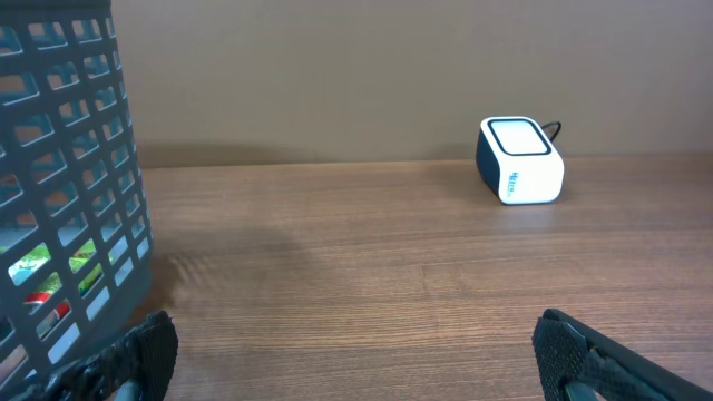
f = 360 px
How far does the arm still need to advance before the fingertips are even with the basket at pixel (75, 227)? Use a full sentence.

Counting only the direction the gripper points, the basket at pixel (75, 227) is ahead of the jaw tips by 14.2 cm.

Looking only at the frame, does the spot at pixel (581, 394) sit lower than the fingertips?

Yes.

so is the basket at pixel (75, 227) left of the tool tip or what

Yes

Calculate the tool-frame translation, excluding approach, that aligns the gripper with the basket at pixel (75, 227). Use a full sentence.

The in-plane displacement from the gripper axis to the basket at pixel (75, 227) amounts to 19.4 cm to the left and 5.2 cm down.

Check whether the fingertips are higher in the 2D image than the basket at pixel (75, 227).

No.

